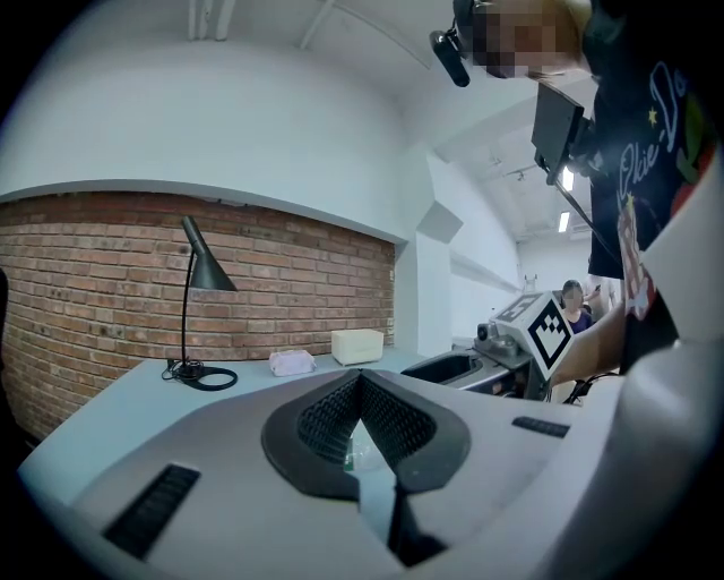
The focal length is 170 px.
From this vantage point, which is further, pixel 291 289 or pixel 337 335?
pixel 291 289

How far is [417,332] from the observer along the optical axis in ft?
3.02

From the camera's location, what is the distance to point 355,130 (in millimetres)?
849

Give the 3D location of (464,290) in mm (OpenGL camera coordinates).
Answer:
(1166, -53, -1729)

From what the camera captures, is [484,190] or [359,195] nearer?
[359,195]

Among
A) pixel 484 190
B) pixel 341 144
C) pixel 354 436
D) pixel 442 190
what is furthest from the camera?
pixel 484 190

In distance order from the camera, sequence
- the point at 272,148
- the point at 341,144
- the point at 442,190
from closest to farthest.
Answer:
the point at 272,148 < the point at 341,144 < the point at 442,190

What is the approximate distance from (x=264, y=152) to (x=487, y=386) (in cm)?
93.9

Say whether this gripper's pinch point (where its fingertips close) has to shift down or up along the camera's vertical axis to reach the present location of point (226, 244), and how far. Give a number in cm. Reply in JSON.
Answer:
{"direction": "up", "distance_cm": 22.5}

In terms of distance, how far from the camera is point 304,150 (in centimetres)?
66.1

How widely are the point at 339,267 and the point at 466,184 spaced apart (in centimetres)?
225.6

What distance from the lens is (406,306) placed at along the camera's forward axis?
3.297 ft

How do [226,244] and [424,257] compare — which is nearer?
[226,244]

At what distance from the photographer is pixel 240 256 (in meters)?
0.62

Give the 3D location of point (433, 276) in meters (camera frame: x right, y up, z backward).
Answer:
(0.474, 0.057, -1.040)

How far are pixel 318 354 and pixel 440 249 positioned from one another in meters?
1.02

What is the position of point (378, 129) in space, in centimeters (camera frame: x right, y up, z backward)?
(13.5, 112.3, -97.0)

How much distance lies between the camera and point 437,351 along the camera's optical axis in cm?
100.6

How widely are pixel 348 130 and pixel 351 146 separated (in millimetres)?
137

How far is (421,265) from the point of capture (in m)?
0.98

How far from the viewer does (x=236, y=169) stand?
1.632 feet

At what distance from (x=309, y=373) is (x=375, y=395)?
0.56m

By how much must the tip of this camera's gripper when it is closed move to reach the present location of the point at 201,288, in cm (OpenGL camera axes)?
(-43.3, 4.7, -25.4)

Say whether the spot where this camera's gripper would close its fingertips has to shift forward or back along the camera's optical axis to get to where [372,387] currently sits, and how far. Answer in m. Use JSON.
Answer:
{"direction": "back", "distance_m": 0.021}

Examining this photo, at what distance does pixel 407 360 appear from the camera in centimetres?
73.4

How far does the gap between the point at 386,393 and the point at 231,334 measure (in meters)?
0.74

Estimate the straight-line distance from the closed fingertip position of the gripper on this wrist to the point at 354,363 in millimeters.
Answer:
600
